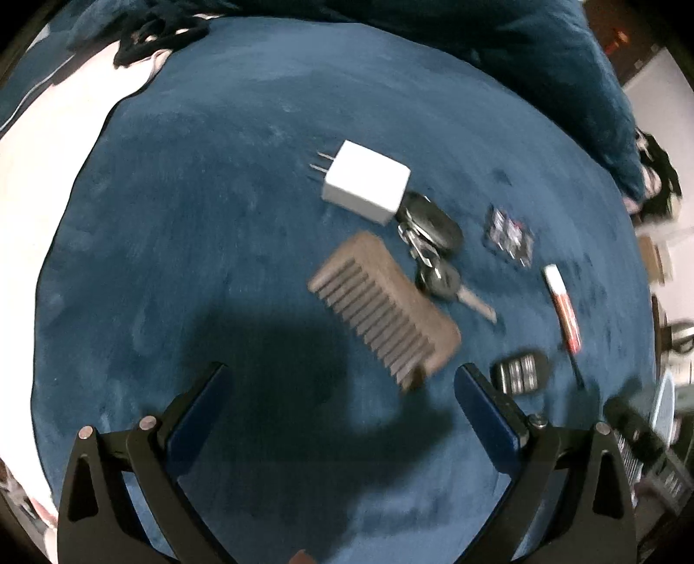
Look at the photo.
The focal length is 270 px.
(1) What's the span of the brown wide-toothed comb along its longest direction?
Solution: Best guess, 3.6 inches.
